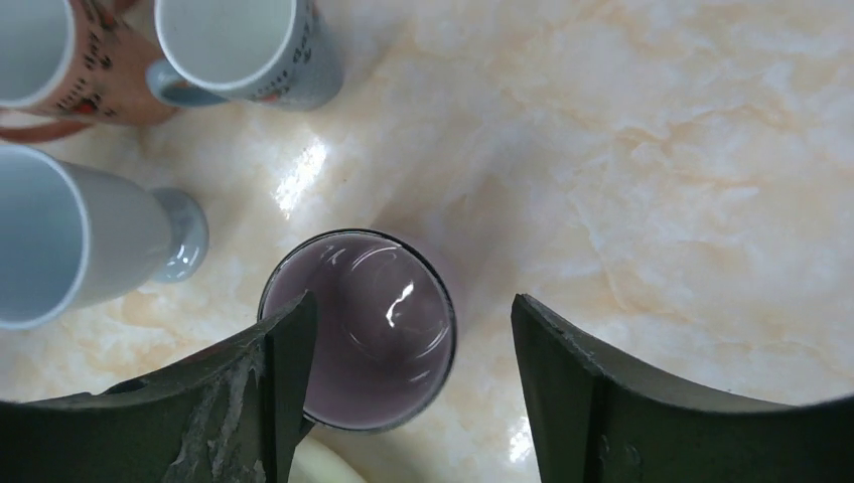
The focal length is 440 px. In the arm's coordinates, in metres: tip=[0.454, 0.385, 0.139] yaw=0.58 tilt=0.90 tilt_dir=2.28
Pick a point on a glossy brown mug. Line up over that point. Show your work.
Glossy brown mug: at (76, 57)
Spot straight below the gripper: (447, 282)
Offset right in the image ≈ -0.168 m
Offset up in the image ≈ 0.108 m
Image right, in the arm's axes = (cos(yaw), sin(yaw)) = (cos(0.58), sin(0.58)) = (0.836, 0.548)
Image up, in the arm's axes = (-sin(yaw), cos(yaw)) = (-0.548, 0.836)
Move = offset right × image right + offset up × image up = -0.168 × (0.836, 0.548) + 0.108 × (-0.548, 0.836) = (-0.200, -0.002) m
Goal = tip + move = (0.454, 0.385) + (-0.200, -0.002) = (0.254, 0.383) m
Distance to move = √((-0.200)² + (-0.002)²) = 0.200 m
Lined up before the move (within 0.02 m)? 0.200 ≥ 0.02, so no
